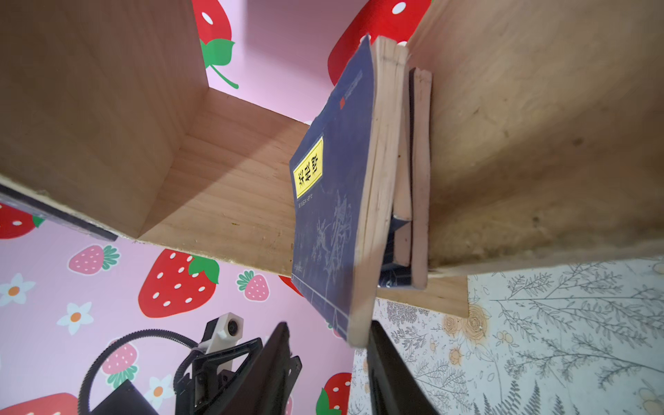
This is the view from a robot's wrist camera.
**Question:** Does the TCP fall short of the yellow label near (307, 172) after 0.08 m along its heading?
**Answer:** Yes

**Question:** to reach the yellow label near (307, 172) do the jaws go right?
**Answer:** No

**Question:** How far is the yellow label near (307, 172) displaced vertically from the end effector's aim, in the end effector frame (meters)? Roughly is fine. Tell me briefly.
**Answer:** It's 0.02 m up.

